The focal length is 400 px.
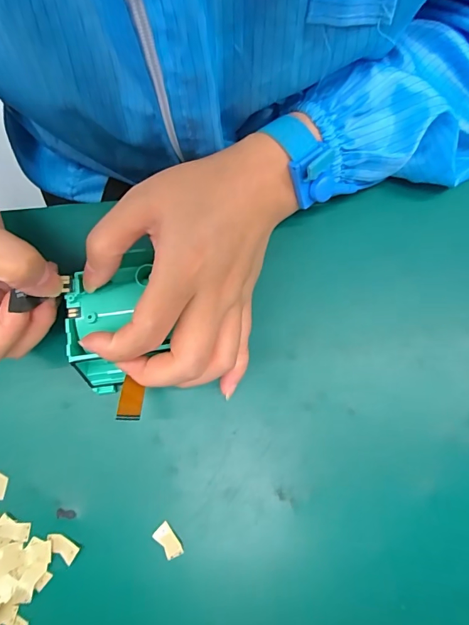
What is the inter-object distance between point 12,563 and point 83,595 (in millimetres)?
45

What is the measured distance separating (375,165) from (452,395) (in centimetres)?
15.5

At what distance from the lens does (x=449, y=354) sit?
0.26 metres

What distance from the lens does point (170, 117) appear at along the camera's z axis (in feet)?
0.71

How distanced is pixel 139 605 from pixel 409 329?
0.24m

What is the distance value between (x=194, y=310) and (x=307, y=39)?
0.486 ft

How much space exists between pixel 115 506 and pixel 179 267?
0.15m

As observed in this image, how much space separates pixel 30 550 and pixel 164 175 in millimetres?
232

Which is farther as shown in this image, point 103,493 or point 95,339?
point 103,493

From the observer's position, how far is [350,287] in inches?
11.01

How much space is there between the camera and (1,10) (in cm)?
18.7

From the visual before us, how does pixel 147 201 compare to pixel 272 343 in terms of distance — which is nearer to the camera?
pixel 147 201

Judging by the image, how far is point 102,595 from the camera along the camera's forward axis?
0.772ft

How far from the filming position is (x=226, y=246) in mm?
220

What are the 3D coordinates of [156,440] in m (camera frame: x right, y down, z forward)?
(-0.050, 0.081, 0.256)

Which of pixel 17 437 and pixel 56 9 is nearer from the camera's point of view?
pixel 56 9

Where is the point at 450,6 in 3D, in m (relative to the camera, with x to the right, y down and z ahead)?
(0.127, -0.180, 0.233)

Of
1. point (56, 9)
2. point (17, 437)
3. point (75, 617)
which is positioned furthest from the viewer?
point (17, 437)

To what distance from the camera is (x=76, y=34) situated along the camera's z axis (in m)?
0.20

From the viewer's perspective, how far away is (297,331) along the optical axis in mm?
267

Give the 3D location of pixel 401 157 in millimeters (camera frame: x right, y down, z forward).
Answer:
(102, -94, 242)

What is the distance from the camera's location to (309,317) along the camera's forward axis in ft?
0.89

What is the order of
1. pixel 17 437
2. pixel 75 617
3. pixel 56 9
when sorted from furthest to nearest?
pixel 17 437 > pixel 75 617 > pixel 56 9
